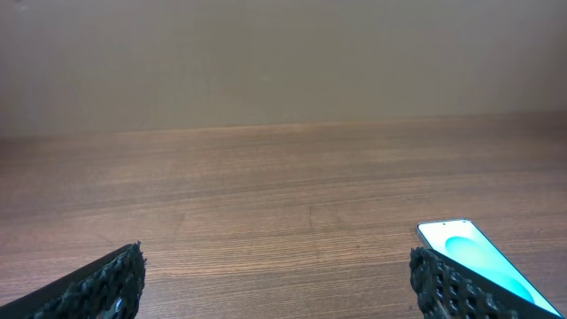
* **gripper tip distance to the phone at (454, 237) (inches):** 12.1
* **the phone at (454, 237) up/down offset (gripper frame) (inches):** down 5.9
